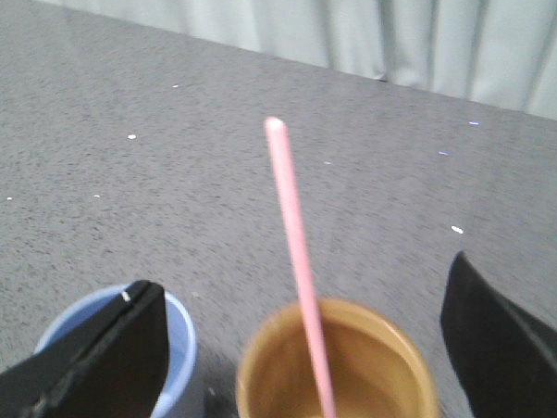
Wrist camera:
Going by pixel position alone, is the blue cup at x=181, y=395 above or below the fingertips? Below.
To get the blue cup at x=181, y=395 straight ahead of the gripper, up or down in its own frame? Down.
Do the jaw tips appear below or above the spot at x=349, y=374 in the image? Above.
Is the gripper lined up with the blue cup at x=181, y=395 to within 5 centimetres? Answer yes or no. No.
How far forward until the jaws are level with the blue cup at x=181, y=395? 0.073 metres.
